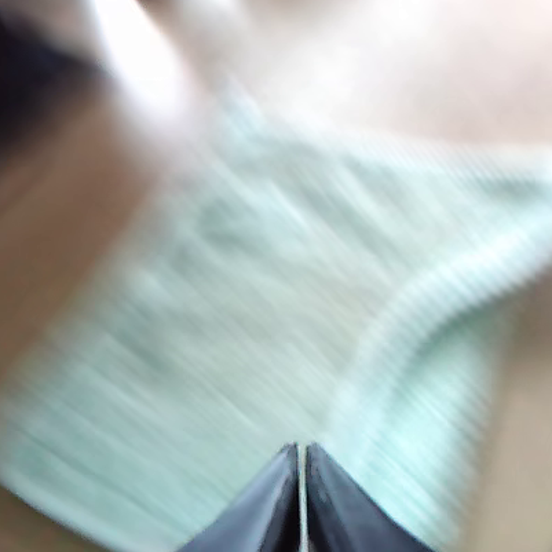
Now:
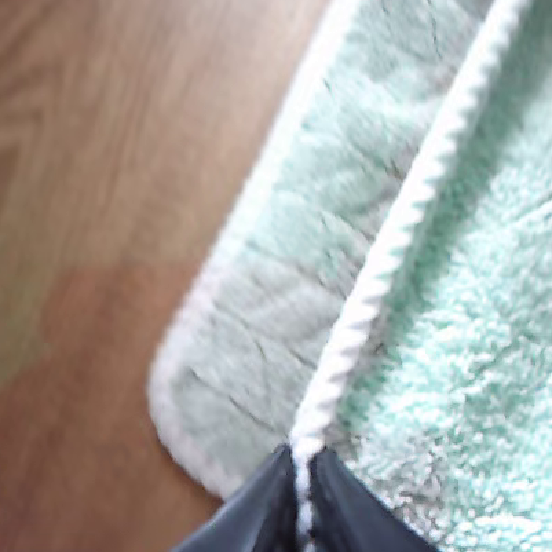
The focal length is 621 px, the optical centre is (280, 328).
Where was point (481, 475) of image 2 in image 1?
hidden
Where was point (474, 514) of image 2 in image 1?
hidden
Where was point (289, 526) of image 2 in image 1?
on the gripper
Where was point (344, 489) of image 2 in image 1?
on the gripper
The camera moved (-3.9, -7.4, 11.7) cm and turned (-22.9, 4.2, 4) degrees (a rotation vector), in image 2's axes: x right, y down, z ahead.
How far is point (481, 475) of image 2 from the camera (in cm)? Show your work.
Match in image 1: hidden, so can't triangulate
Depth: about 16.4 cm
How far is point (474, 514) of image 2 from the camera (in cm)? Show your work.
Match in image 1: hidden, so can't triangulate
Depth: about 16.2 cm
